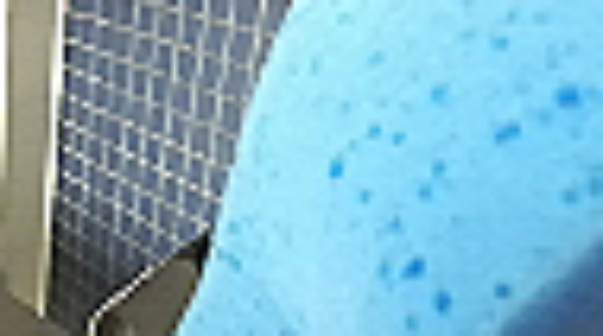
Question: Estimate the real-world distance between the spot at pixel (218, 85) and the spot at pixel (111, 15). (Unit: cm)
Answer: 28.3 cm

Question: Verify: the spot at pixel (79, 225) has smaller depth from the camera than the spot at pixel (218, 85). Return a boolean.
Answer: False

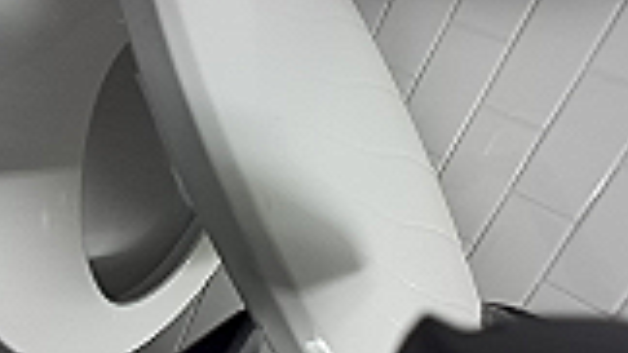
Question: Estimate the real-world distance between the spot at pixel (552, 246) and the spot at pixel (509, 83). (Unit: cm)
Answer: 19.3 cm

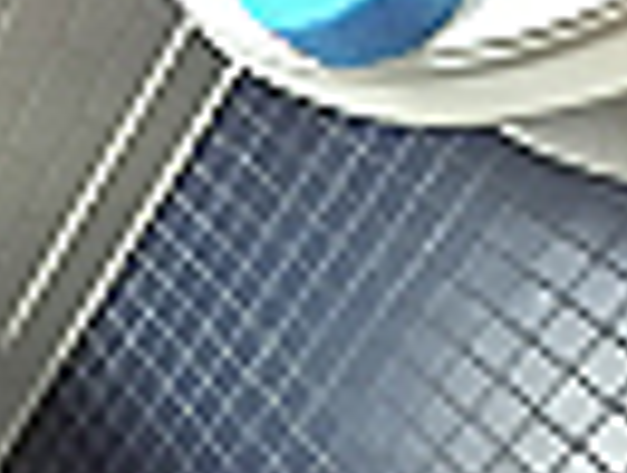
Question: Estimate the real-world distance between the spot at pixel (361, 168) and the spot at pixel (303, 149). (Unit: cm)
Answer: 10.0 cm

